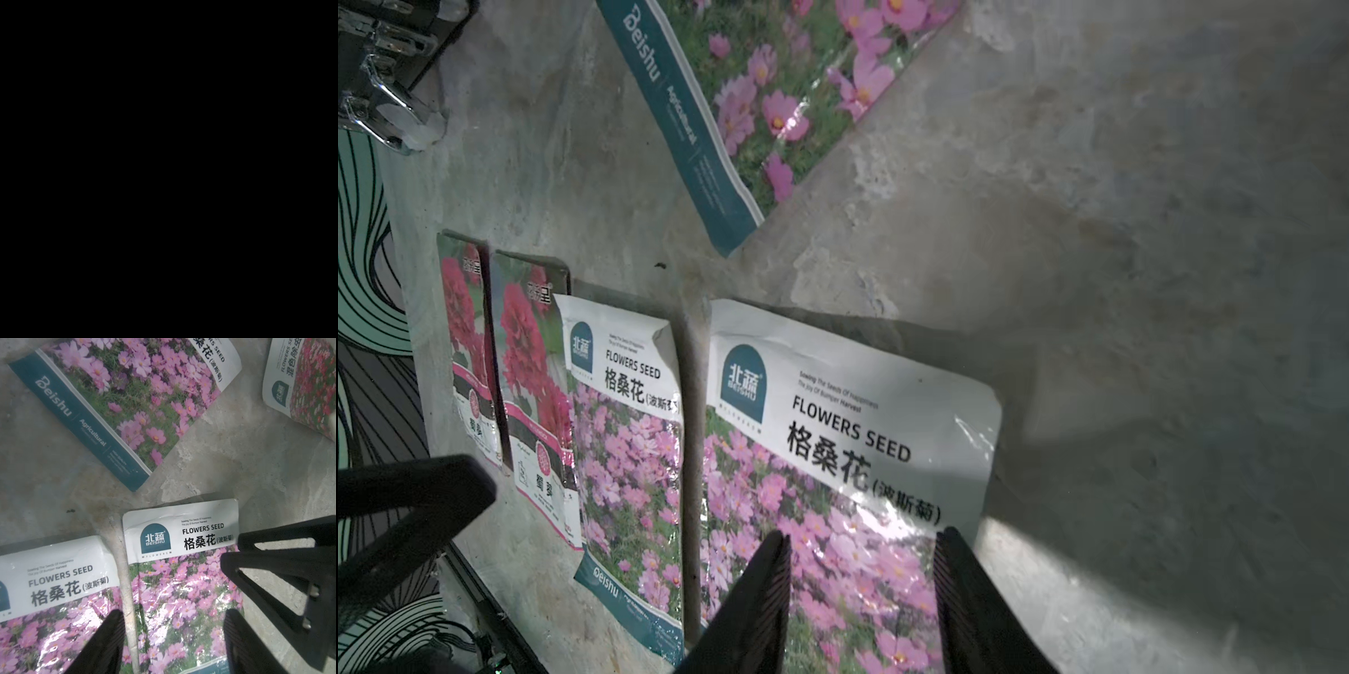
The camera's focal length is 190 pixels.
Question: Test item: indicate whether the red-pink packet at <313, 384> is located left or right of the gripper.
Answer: right

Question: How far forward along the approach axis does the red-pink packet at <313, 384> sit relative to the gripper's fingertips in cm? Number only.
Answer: 20.5

